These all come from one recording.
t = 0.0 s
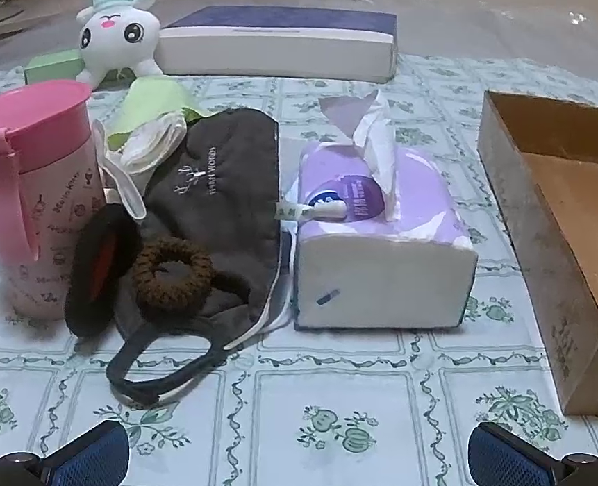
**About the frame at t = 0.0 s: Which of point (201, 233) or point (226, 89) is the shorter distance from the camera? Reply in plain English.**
Of point (201, 233) and point (226, 89), the shallower in depth is point (201, 233).

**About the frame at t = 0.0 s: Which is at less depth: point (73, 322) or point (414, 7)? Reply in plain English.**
Depth-wise, of point (73, 322) and point (414, 7), the nearer is point (73, 322).

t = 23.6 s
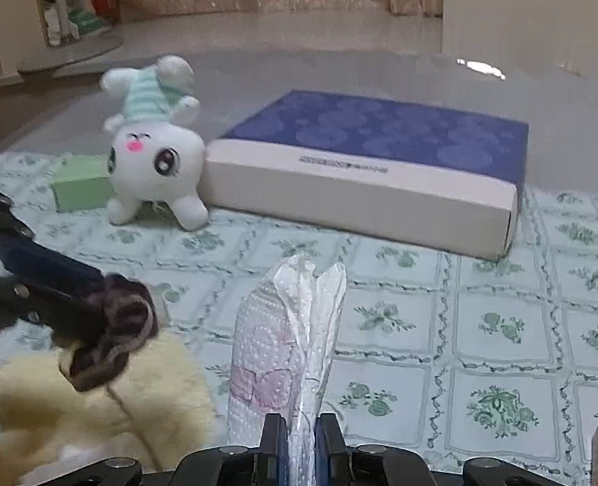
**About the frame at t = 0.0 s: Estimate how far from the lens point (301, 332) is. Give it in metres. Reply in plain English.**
The scene depth at point (301, 332) is 0.304 meters.

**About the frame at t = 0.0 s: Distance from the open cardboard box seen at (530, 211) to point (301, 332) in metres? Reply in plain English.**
The real-world distance between point (301, 332) and the open cardboard box seen at (530, 211) is approximately 0.180 meters.

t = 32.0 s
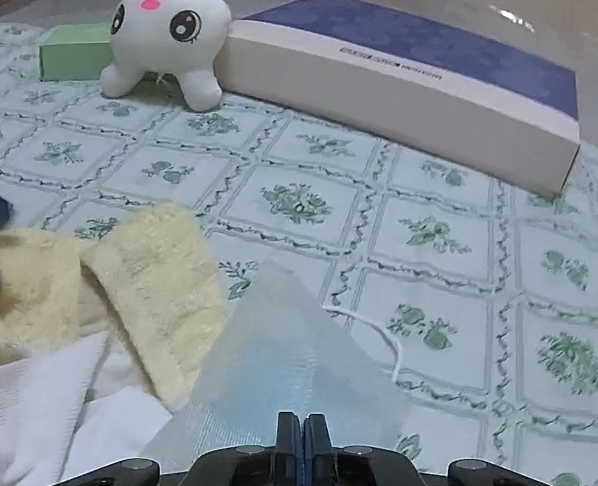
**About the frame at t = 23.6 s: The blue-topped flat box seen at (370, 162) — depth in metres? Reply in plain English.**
The blue-topped flat box seen at (370, 162) appears at a camera distance of 0.544 meters.

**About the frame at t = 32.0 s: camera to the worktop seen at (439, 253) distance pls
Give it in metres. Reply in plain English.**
The range from the camera to the worktop seen at (439, 253) is 0.339 meters.

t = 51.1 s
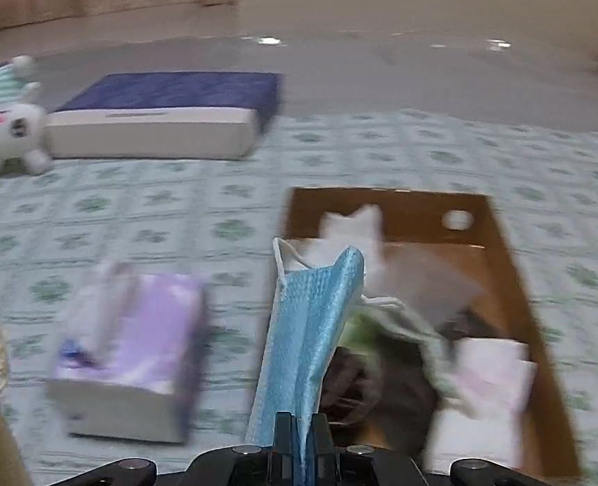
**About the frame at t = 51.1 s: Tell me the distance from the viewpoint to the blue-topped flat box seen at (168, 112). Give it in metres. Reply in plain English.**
The estimated depth of the blue-topped flat box seen at (168, 112) from the camera is 0.771 meters.

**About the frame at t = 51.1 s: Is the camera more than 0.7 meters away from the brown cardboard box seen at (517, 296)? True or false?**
False.

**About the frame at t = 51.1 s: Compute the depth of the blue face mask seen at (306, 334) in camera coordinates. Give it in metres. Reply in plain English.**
The picture puts the blue face mask seen at (306, 334) at a depth of 0.164 meters.

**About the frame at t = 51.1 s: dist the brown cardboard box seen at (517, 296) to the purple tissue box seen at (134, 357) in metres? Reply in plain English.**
The vector from the brown cardboard box seen at (517, 296) to the purple tissue box seen at (134, 357) has a length of 0.327 meters.

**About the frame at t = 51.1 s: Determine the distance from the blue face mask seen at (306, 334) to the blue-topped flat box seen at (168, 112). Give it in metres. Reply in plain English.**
Measured point to point, the blue face mask seen at (306, 334) and the blue-topped flat box seen at (168, 112) are 0.682 meters apart.

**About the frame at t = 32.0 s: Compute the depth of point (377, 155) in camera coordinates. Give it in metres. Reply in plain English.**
The scene depth at point (377, 155) is 0.428 meters.

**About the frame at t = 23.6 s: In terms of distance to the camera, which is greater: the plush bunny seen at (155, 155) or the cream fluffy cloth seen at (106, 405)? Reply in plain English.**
Of the plush bunny seen at (155, 155) and the cream fluffy cloth seen at (106, 405), the one farther from the camera is the plush bunny.

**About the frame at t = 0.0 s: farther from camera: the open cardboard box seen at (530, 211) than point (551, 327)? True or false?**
True.

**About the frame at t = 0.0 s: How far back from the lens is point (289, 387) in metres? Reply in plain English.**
Point (289, 387) is at a depth of 0.270 meters.

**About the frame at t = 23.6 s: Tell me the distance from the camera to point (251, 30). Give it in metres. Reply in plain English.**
The range from the camera to point (251, 30) is 1.625 meters.

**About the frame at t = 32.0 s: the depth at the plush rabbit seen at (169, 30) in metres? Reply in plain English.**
Measured from the camera, the plush rabbit seen at (169, 30) is 0.426 meters away.

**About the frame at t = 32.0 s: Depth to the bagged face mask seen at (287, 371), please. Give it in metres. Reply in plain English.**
The bagged face mask seen at (287, 371) sits 0.161 meters from the camera.

